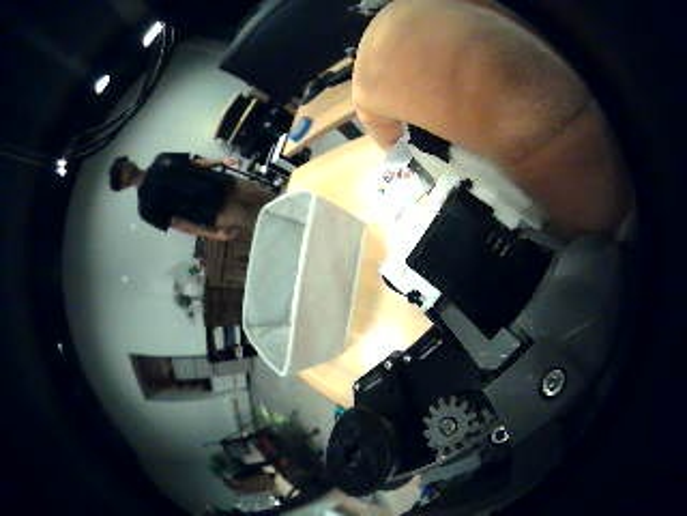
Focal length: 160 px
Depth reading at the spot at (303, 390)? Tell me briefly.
The depth is 1477 mm.
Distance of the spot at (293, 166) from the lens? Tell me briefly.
It's roughly 2084 mm from the lens.
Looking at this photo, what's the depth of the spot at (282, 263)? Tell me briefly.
Roughly 459 mm from the viewpoint.
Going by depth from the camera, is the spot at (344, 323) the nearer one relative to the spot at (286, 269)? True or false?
True
